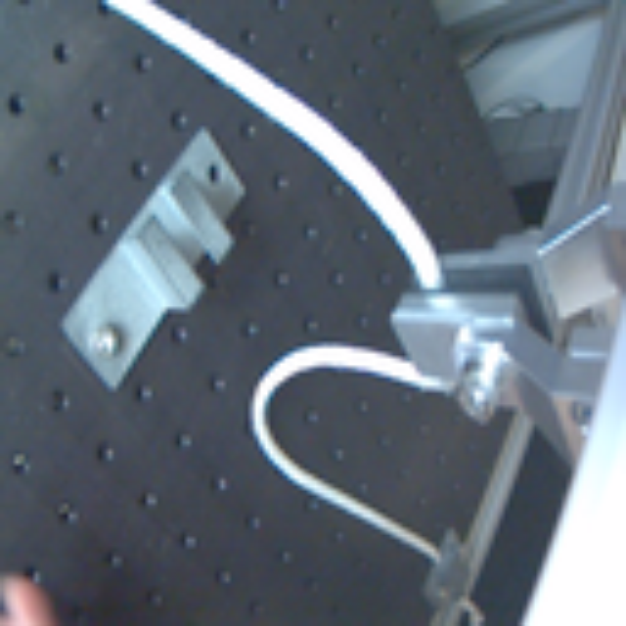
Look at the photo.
range the surface at column 286, row 202 to the surface at column 242, row 540: 124 millimeters
estimated depth of the surface at column 359, row 408: 283 millimeters
the surface at column 110, row 158 camera depth: 198 millimeters
the surface at column 261, row 31 depth from viewpoint: 238 millimeters
the surface at column 452, row 467 z distance from camera: 333 millimeters
depth at the surface at column 242, row 540: 241 millimeters
the surface at column 374, row 22 camera range: 282 millimeters
